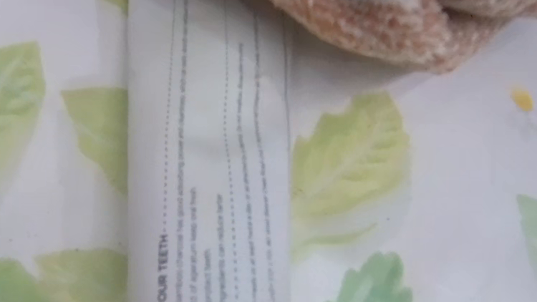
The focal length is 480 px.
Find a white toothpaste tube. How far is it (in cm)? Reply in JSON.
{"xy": [208, 40], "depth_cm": 13.0}
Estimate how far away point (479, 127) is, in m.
0.145
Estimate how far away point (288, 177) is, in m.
0.119
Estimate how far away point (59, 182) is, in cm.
11.5
